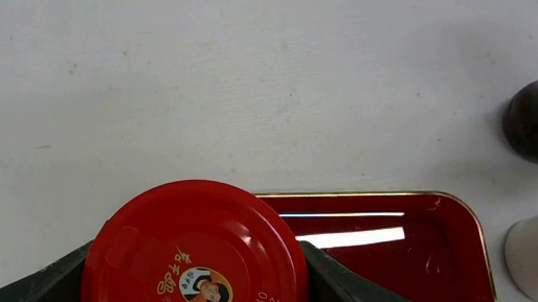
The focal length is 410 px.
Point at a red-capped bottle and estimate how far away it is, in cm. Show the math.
Position in the image: (530, 115)
Edge pixels: (528, 85), (528, 159)
Span in pixels = 159 - 85 = 74 px
True span: about 5.5 cm
Distance = focal length * true span / span in pixels = 410 * 5.5 / 74 = 30.5 cm
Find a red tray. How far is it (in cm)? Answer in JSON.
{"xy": [430, 257], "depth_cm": 28.4}
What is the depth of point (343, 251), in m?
0.283
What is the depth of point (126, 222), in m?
0.120
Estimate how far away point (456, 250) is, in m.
0.283
